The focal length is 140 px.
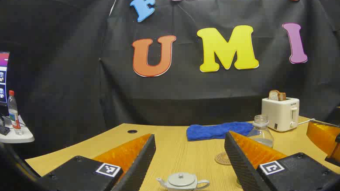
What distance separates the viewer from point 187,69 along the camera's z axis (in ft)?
2.638

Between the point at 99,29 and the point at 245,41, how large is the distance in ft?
3.657

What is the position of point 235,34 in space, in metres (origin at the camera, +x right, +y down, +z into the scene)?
(0.390, -0.410, 0.696)

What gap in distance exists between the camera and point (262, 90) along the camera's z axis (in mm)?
654

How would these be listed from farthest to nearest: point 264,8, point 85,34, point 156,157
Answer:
point 85,34 > point 264,8 > point 156,157

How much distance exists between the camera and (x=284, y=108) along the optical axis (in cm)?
43.2

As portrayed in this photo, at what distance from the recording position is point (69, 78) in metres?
0.762

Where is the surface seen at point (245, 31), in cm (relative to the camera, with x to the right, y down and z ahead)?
(45.1, -43.6, 67.1)

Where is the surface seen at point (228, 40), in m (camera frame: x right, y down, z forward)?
(0.346, -0.365, 0.714)

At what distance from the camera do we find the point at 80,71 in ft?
2.727

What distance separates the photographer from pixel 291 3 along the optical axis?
18.78 inches

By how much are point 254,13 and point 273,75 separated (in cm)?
48.7

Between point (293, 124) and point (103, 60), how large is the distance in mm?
1267

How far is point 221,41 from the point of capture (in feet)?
2.396

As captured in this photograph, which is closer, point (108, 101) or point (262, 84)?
point (262, 84)

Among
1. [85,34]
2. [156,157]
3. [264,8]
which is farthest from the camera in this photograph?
[85,34]

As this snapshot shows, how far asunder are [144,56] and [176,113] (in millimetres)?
477

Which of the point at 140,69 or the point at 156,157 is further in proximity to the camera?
the point at 140,69

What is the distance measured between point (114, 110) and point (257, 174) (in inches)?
40.77

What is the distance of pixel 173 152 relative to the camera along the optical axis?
48.3 centimetres

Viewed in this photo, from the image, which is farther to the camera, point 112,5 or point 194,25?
point 112,5

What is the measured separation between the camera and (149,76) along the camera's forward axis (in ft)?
2.903

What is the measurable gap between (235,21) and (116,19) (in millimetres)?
967
